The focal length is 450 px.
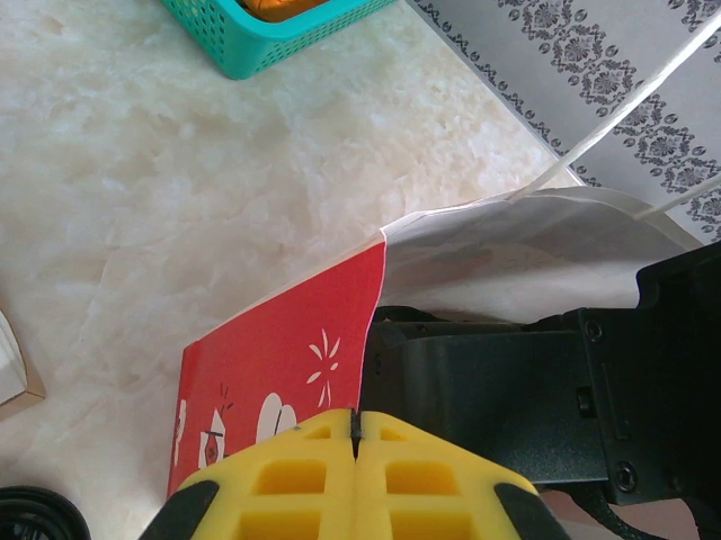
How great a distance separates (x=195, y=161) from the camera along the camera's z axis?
0.38 metres

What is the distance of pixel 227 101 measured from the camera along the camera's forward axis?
1.333 ft

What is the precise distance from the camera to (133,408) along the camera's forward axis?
304 millimetres

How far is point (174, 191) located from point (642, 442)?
0.35m

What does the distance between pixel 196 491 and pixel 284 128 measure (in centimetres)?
40.4

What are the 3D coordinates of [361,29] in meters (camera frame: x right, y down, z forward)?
(0.009, -0.284, 0.512)

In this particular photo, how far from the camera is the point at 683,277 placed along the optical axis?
119 millimetres

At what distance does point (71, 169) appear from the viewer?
33.1 centimetres

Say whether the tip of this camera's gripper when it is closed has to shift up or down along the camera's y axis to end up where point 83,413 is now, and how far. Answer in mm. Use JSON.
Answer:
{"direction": "down", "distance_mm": 59}

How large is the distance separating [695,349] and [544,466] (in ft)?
0.18

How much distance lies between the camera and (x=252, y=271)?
370mm

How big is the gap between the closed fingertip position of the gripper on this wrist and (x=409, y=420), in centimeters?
2.0

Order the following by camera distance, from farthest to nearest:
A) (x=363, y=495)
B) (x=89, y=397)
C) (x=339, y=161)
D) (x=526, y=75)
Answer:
(x=526, y=75) → (x=339, y=161) → (x=89, y=397) → (x=363, y=495)

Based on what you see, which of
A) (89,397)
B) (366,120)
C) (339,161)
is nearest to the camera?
(89,397)

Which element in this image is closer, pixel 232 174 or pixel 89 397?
pixel 89 397

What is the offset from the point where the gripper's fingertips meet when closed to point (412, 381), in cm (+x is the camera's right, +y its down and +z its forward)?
(1.4, -0.7, 1.6)

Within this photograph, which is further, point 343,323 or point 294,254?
point 294,254

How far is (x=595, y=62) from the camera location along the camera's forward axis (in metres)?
0.57

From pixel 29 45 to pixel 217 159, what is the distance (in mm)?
162

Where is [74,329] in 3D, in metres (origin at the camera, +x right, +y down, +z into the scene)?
(-0.192, 0.038, 0.302)

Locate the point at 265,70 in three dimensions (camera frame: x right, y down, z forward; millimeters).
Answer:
(-87, -201, 435)

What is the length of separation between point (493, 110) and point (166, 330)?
0.48 meters

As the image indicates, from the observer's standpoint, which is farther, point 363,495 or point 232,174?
point 232,174

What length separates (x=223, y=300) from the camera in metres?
0.35

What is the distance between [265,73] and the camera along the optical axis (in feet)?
1.42

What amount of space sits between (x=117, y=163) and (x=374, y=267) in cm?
32.1

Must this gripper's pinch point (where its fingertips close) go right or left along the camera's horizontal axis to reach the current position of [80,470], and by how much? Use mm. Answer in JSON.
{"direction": "left", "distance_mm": 176}
